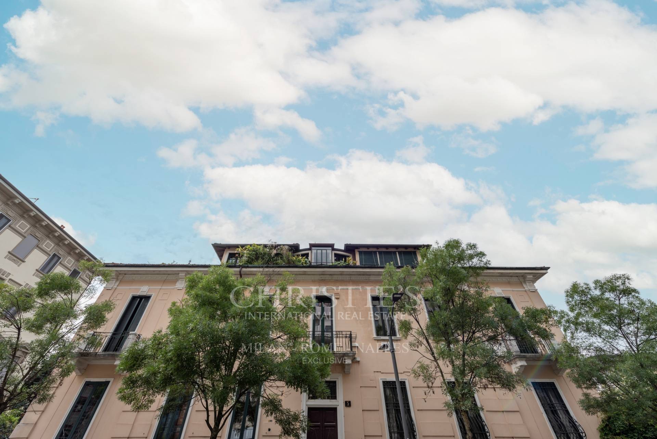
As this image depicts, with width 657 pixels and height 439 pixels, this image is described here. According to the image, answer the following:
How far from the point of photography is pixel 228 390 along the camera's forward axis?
318 inches

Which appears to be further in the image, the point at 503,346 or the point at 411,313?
the point at 503,346

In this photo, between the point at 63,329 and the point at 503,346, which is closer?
the point at 63,329

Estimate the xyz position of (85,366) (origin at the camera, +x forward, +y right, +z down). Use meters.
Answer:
(12.30, -9.76, 5.92)

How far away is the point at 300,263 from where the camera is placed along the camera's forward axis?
55.2ft

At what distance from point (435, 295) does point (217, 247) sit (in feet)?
43.0

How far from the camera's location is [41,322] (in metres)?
9.84

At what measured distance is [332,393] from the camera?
11.9 m

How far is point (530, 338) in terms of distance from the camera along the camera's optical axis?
9.62 m

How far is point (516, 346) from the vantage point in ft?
41.6

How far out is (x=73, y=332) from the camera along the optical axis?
36.3 feet

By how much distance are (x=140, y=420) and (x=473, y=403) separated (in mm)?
11544

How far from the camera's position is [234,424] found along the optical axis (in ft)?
36.2

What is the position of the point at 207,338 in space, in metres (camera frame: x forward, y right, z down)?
(8.32, -3.30, 3.24)

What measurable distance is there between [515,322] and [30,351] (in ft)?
49.8

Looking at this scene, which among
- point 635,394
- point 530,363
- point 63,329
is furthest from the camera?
point 530,363

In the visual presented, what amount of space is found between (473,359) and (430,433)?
3979 millimetres

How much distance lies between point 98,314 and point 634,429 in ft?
60.0

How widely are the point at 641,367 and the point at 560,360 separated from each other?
1988 mm

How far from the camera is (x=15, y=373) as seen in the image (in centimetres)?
1250

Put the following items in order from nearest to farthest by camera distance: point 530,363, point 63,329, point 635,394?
point 635,394
point 63,329
point 530,363

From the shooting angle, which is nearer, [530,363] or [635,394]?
[635,394]

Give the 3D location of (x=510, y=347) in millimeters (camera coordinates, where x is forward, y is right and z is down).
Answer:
(12641, 7500, 5294)
